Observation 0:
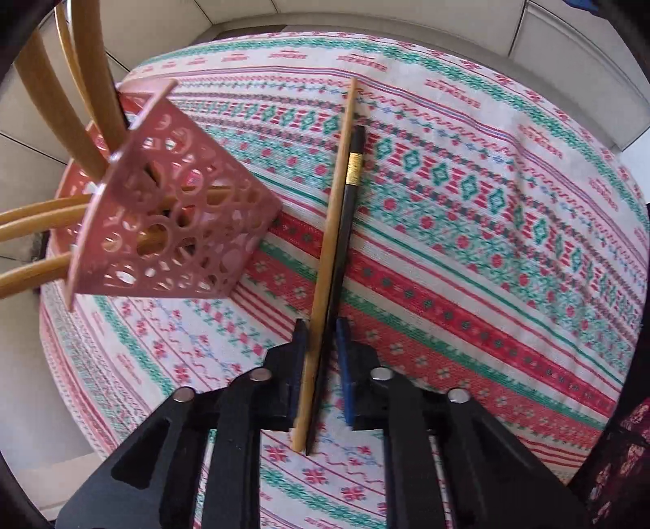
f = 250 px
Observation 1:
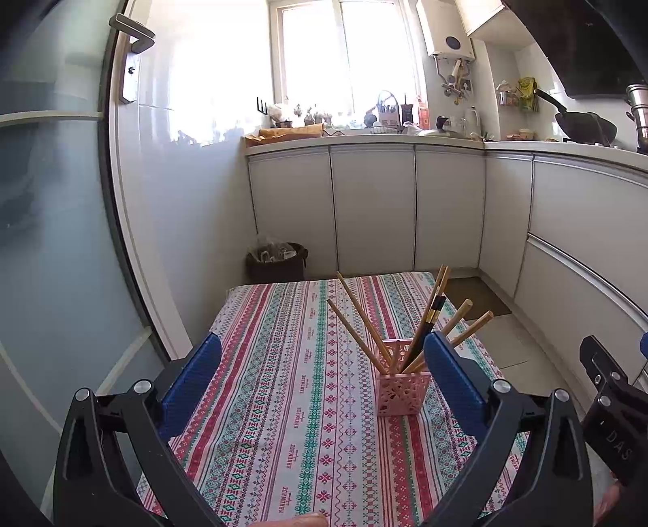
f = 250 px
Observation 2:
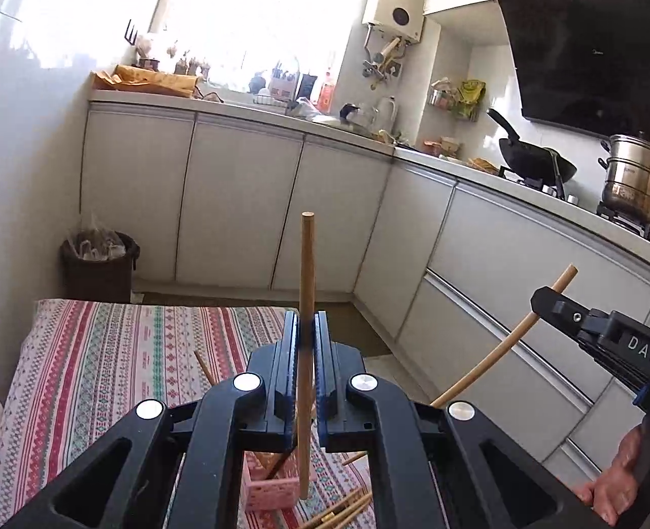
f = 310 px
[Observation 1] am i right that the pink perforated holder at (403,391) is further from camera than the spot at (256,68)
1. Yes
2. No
2. No

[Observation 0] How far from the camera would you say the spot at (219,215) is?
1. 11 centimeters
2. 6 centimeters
1. 11 centimeters

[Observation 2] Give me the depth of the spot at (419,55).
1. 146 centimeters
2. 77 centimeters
1. 146 centimeters

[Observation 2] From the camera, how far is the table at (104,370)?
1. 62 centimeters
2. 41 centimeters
2. 41 centimeters

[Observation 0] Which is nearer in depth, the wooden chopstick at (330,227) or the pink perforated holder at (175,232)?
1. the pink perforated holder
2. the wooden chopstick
1. the pink perforated holder

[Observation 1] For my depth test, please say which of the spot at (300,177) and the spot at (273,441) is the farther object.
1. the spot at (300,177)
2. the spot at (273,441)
1. the spot at (300,177)

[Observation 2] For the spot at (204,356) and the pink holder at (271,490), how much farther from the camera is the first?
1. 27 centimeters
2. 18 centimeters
1. 27 centimeters

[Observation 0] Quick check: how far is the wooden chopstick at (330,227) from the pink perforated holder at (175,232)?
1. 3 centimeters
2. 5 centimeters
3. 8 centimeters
3. 8 centimeters

